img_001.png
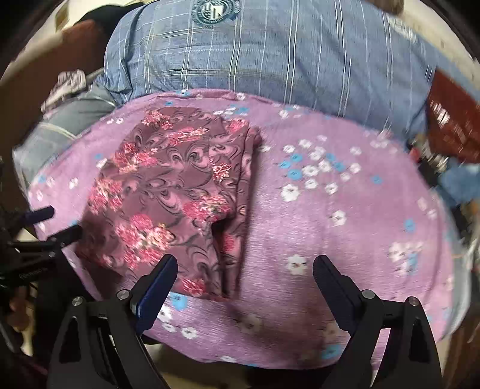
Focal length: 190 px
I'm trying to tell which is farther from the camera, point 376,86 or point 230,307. Point 376,86
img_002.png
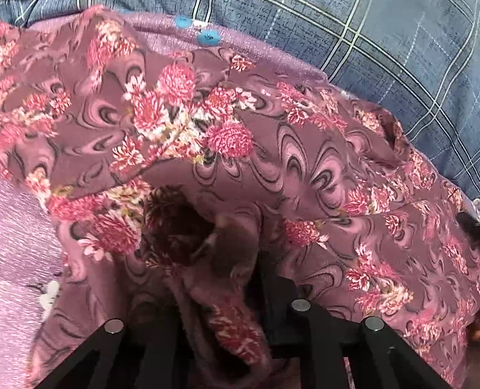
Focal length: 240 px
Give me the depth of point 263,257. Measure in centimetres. Around 10.0 centimetres
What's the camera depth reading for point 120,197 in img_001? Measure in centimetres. Around 17.6 centimetres
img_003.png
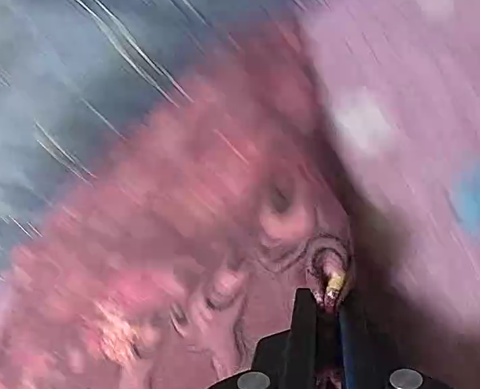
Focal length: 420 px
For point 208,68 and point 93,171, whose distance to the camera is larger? Point 93,171
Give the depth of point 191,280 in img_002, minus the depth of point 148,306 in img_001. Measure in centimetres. 2.0 centimetres
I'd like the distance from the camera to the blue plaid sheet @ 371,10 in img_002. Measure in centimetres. Around 17.1 centimetres
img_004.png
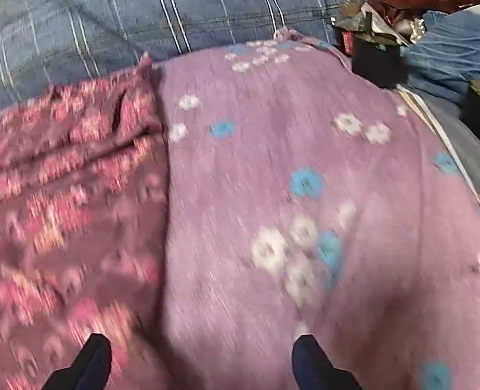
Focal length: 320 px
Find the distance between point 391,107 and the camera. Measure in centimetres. Around 27.5 centimetres
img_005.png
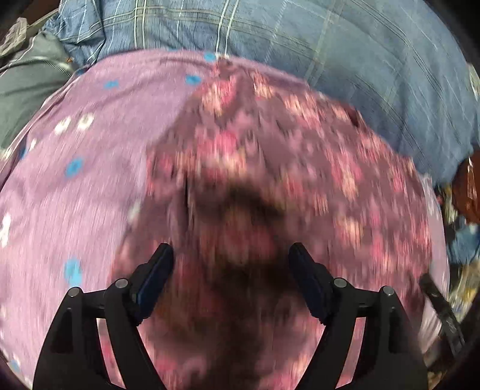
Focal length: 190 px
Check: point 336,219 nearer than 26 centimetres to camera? Yep
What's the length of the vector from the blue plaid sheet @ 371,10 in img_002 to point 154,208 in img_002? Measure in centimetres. Around 27.7 centimetres
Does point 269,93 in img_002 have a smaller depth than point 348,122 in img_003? Yep
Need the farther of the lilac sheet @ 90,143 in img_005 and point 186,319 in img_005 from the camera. The lilac sheet @ 90,143 in img_005
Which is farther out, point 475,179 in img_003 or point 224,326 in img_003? Point 224,326 in img_003
